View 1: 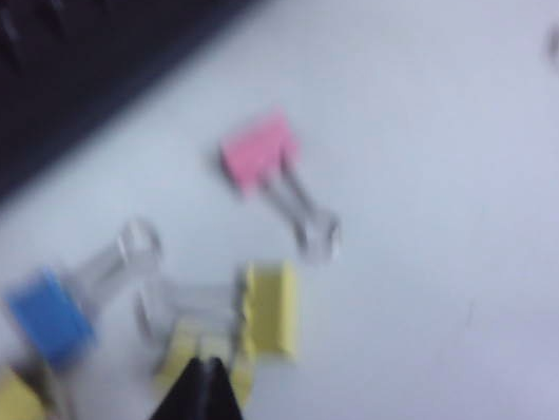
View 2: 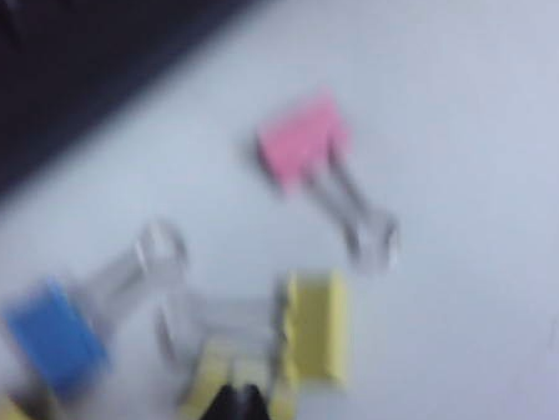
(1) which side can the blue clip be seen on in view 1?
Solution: Left
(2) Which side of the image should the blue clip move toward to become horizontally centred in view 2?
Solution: Right
